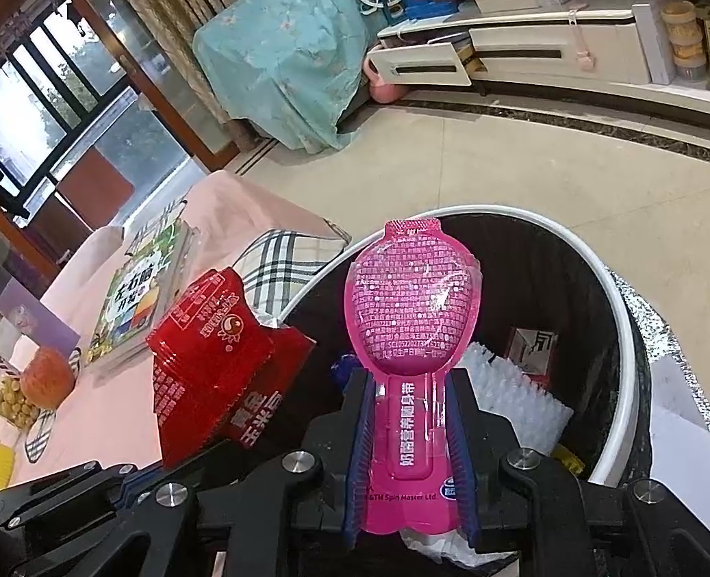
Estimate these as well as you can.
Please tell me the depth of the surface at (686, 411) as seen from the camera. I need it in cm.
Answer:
I'd estimate 30.6 centimeters.
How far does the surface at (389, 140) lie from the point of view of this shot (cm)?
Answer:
153.1 centimeters from the camera.
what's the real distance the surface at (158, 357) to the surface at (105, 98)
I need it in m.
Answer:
Roughly 4.082 meters.
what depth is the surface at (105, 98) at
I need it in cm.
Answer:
That's 308.0 centimeters.
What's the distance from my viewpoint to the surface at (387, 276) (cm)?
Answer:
The camera is 13.5 centimeters from the surface at (387, 276).
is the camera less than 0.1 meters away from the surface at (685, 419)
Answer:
No.
